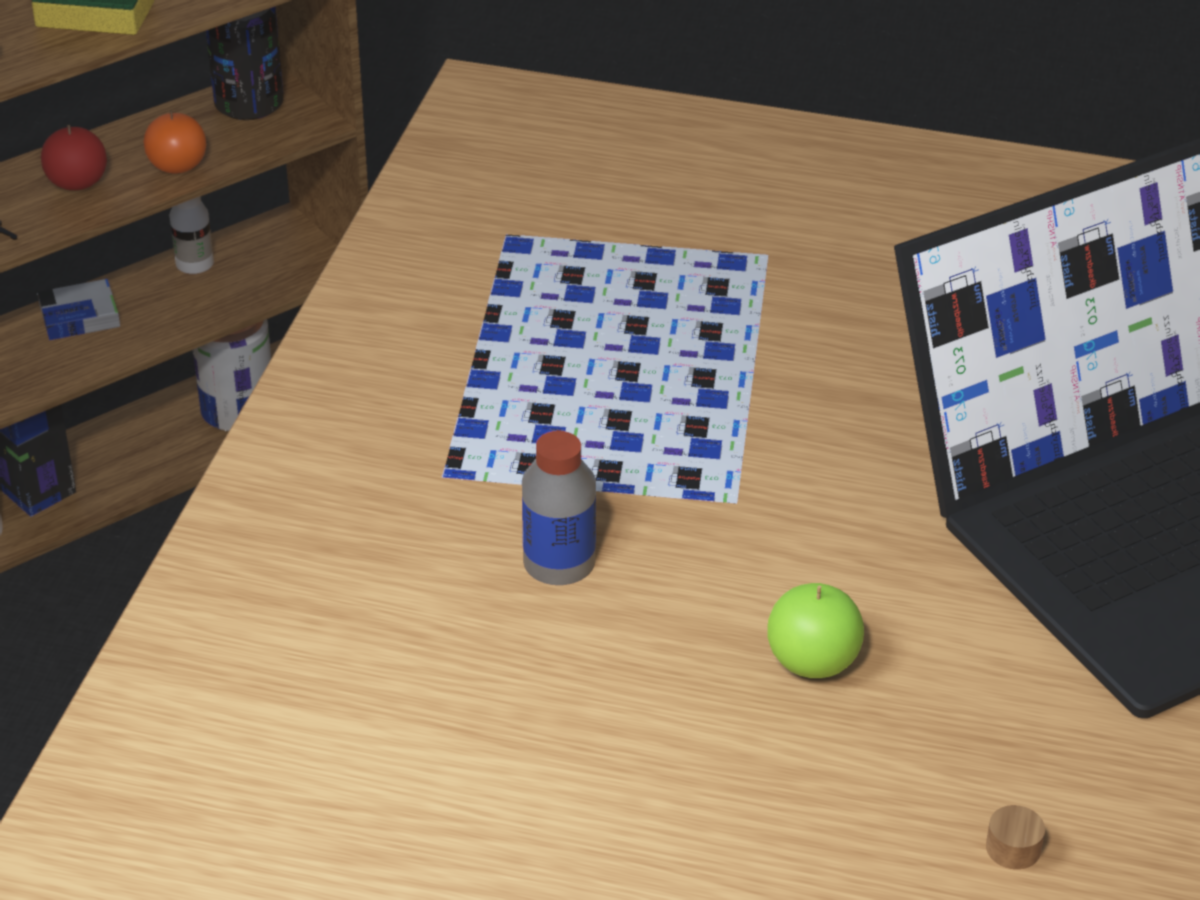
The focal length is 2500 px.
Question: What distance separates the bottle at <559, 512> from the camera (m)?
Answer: 1.65

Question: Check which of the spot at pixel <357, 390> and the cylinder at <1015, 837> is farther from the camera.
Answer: spot at pixel <357, 390>

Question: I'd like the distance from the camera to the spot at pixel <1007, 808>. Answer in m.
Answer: 1.52

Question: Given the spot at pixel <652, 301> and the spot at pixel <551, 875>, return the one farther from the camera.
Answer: spot at pixel <652, 301>

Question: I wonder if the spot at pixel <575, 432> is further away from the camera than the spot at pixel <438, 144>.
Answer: No.

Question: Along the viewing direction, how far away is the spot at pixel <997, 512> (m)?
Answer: 1.73

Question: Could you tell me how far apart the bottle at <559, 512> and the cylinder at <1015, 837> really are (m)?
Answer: 0.37

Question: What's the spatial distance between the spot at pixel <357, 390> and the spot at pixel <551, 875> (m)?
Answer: 0.48

